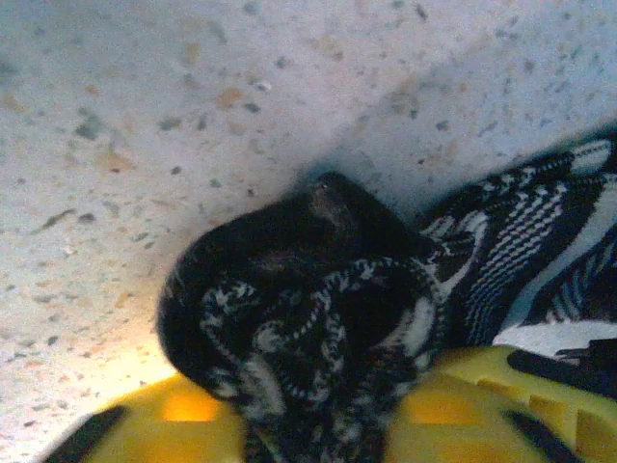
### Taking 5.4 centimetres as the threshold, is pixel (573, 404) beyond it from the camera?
Yes

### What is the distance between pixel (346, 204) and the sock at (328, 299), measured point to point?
1.7 centimetres

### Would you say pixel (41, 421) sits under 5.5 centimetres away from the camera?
No

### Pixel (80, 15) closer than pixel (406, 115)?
Yes

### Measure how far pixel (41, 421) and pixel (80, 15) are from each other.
9.3 centimetres

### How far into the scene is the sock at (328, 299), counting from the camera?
6.4 centimetres

